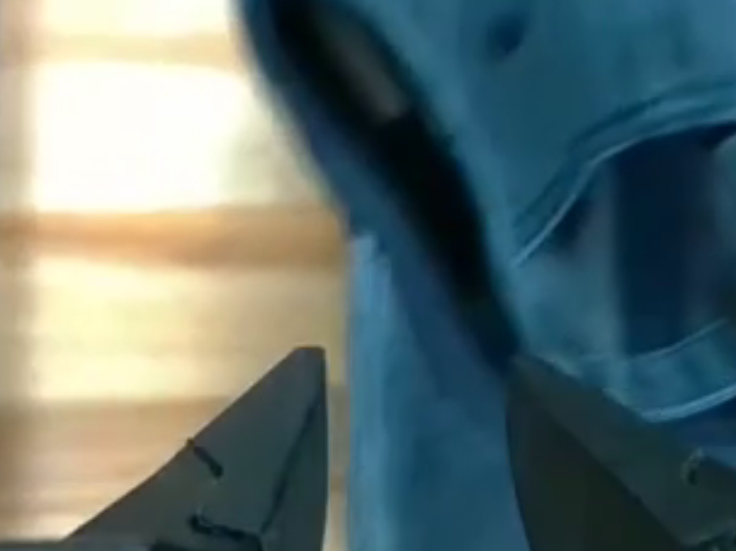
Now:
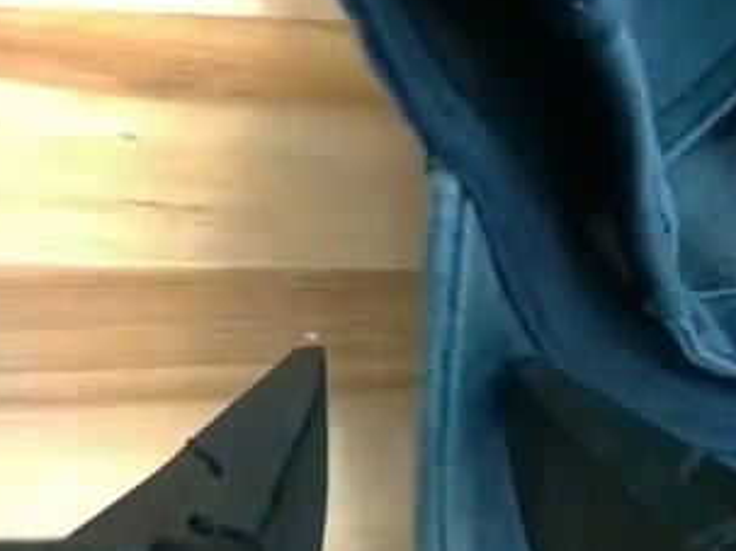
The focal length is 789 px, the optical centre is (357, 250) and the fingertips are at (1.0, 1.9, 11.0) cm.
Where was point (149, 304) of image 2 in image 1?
[169, 426]
